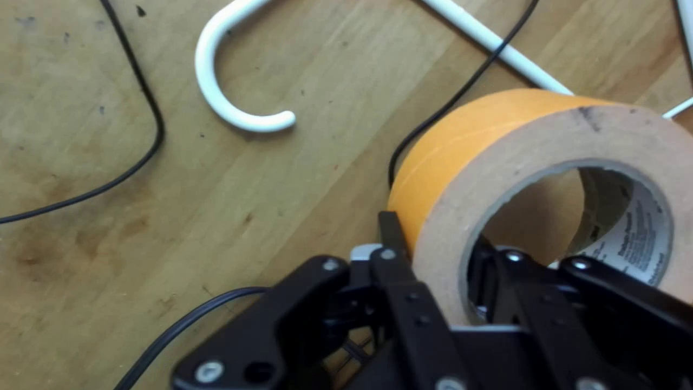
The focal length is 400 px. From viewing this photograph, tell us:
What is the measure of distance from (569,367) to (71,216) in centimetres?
23.2

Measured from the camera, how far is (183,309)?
0.789 feet

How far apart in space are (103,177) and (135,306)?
0.08 m

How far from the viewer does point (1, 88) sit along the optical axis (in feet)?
0.60

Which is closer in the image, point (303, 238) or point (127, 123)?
point (127, 123)

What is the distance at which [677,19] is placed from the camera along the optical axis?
21.9 cm

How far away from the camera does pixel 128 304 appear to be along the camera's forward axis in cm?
23.4

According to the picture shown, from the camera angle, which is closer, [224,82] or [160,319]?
[224,82]

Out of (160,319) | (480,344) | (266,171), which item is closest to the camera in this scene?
(480,344)

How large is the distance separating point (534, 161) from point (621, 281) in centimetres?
4.1

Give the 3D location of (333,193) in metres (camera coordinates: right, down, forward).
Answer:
(-0.009, -0.002, 0.228)

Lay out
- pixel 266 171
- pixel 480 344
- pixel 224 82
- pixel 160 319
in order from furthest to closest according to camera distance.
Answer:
pixel 160 319, pixel 266 171, pixel 224 82, pixel 480 344

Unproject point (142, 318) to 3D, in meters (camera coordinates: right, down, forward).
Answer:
(-0.124, 0.073, 0.238)

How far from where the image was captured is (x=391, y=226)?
151mm

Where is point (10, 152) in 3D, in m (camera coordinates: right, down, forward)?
(-0.165, -0.021, 0.193)

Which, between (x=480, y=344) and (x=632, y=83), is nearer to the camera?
(x=480, y=344)

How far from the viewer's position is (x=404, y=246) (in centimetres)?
13.6

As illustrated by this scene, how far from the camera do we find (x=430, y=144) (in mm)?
159

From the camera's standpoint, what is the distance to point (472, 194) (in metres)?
0.13

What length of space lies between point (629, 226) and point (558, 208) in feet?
0.35

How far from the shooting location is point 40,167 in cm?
19.8

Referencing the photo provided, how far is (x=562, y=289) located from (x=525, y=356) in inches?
1.49

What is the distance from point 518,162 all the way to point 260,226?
0.492 feet
